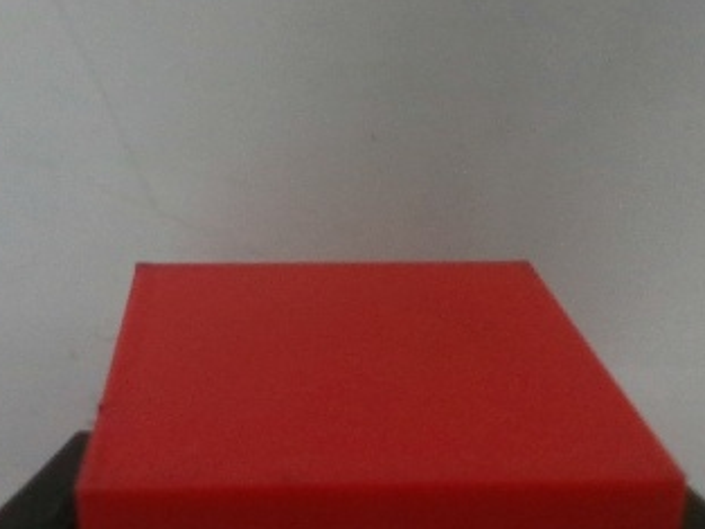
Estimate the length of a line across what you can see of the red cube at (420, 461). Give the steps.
Real size ≈ 5.4 cm
Edge pixels: (86, 461), (670, 461)
Size in pixels = 670 − 86 = 584 px
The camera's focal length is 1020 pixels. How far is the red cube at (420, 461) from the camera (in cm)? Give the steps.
Distance = focal length × real size / size in pixels = 1020 × 5.4 / 584 = 9.4 cm
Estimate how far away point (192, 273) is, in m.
0.136
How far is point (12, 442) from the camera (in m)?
0.169
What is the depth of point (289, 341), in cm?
11.8
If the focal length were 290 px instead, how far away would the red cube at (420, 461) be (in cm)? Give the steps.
Distance = focal length × real size / size in pixels = 290 × 5.4 / 584 = 2.7 cm
